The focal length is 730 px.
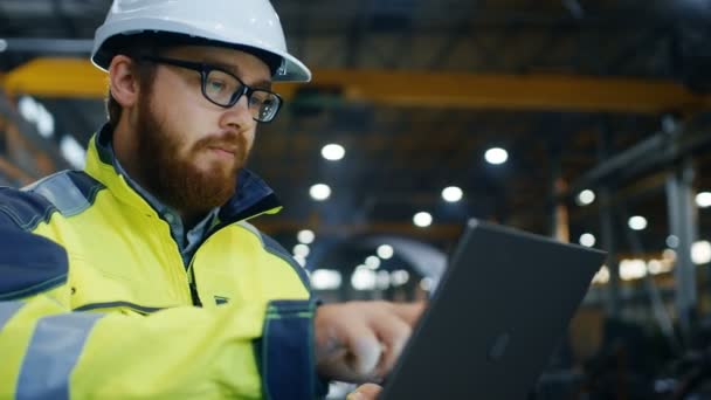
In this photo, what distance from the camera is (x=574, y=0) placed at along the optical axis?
8.66 m

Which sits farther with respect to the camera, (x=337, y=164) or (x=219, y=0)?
(x=337, y=164)

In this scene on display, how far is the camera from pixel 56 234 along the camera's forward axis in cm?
117

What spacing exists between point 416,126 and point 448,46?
3024mm

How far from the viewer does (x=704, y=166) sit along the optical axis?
1098 centimetres

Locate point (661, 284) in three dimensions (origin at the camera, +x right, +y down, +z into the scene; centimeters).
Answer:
(911, 253, 2180)

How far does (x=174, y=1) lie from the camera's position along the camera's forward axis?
4.73 feet

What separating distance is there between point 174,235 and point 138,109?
10.4 inches

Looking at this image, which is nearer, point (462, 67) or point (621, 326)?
point (621, 326)

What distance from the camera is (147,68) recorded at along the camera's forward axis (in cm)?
143

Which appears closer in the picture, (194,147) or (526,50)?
(194,147)

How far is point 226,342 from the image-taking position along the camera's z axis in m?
0.75

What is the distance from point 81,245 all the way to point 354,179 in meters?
16.1

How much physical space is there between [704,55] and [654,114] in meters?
1.08

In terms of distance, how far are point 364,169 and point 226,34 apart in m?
15.2

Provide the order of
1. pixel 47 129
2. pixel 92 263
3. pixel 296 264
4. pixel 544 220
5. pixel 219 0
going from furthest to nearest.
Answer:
1. pixel 544 220
2. pixel 47 129
3. pixel 296 264
4. pixel 219 0
5. pixel 92 263

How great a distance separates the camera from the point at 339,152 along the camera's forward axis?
8.46 m

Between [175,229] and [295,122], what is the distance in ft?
40.8

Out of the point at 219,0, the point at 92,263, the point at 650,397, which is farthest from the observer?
the point at 650,397

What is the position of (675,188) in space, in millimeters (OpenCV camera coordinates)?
(3746, -130, 8570)

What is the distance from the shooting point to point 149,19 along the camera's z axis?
1.42m

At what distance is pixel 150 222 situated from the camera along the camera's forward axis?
1376 mm

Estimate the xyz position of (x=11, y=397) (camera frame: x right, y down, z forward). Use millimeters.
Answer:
(-373, 213, 792)
